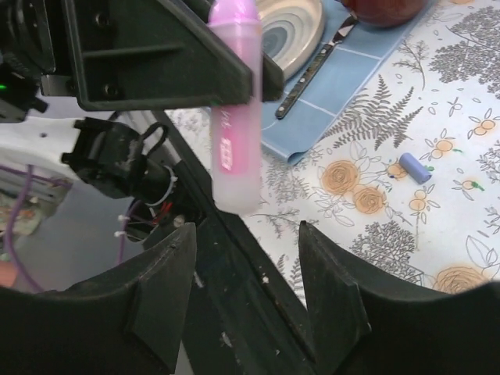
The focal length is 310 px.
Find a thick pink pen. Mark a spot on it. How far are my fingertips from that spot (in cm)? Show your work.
Where the fingertips would meet: pixel (247, 230), depth ≈ 14.9 cm
Thick pink pen: pixel (233, 19), depth ≈ 11.3 cm
Forward = object depth - fingertip depth = 11.3 - 14.9 = -3.6 cm
Right of the fingertips ≈ -0.5 cm
Down from the fingertips ≈ -8.3 cm
Distance = sqrt(forward^2 + right^2 + down^2) = sqrt((-3.6)^2 + (-0.5)^2 + (-8.3)^2) = 9.1 cm
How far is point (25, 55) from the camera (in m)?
0.18
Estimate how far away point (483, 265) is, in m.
0.23
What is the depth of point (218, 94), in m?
0.12
